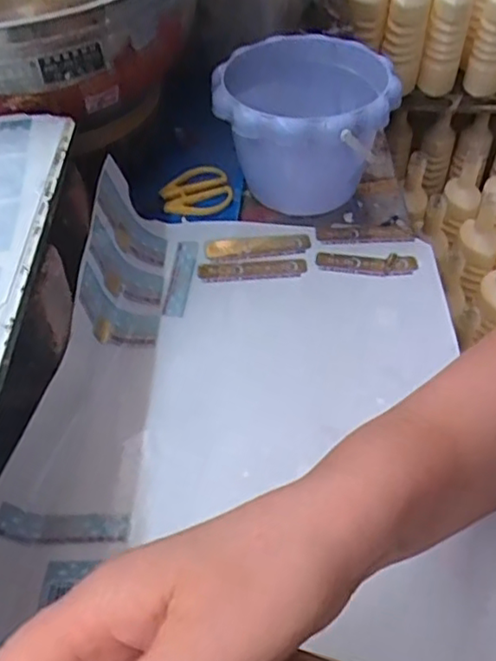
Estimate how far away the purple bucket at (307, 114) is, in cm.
56.6
